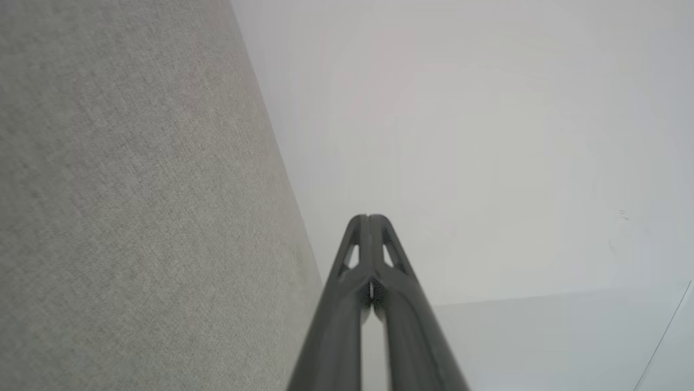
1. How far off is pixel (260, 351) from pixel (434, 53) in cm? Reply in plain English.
I get 45.6 cm.
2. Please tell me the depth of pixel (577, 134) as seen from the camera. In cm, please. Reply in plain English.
The depth is 51.8 cm.
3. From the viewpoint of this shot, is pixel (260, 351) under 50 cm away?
yes
